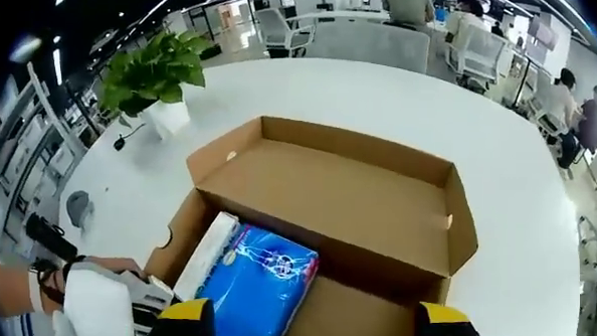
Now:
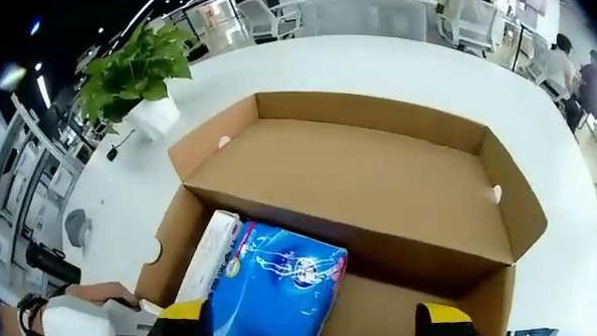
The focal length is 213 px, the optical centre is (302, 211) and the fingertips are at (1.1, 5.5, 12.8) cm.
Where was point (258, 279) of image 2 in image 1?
[248, 269]
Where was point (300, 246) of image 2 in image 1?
[282, 247]
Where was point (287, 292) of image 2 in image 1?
[269, 280]
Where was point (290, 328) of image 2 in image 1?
[268, 309]
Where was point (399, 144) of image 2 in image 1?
[375, 174]
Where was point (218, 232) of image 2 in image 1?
[220, 229]
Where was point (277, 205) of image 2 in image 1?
[269, 214]
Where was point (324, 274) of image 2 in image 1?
[298, 269]
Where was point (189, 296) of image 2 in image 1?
[191, 278]
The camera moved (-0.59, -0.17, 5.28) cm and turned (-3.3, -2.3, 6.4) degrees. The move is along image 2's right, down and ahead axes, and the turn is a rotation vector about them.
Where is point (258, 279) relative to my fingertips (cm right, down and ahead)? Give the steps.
In image 1: (248, 269)
Lens distortion: small
With the camera's turn undone = (248, 269) rotated by (3.3, 2.3, -6.4) degrees = (264, 261)
Disparity in y = 261 − 279 = -18 px
Pixels from centre = 261 − 211 = 50 px
Depth = (focal length × move down − pixels from centre × move ahead) / disparity = (213 × (-0.17) − 50 × 5.28) / (-18) = (-36.21 − 264) / (-18) = -300.21 / (-18) = 16.7 cm
Right of the camera ≈ -3.6 cm
Down from the camera ≈ 5.6 cm
Offset = (right, down, depth) − fingertips = (-3.6, 5.6, 16.7) − (1.1, 5.5, 12.8) = (-4.7, 0.1, 3.9) cm
Between the fingers? no
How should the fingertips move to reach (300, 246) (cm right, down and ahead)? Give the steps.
In image 1: (282, 247)
Lens distortion: small
With the camera's turn undone = (282, 247) rotated by (3.3, 2.3, -6.4) degrees = (294, 236)
Disparity in y = 236 − 246 = -10 px
Pixels from centre = 236 − 211 = 25 px
Depth = (focal length × move down − pixels from centre × move ahead) / disparity = (213 × (-0.17) − 25 × 5.28) / (-10) = (-36.21 − 132) / (-10) = -168.21 / (-10) = 16.8 cm
Right of the camera = (x − centre x) × depth / focal length = (300 − 302) × 16.8 / 213 = -0.2 cm
Down from the camera = (y − centre y) × depth / focal length = (246 − 211) × 16.8 / 213 = 2.8 cm
Offset = (right, down, depth) − fingertips = (-0.2, 2.8, 16.8) − (1.1, 5.5, 12.8) = (-1.3, -2.7, 4.0) cm
Between the fingers? no
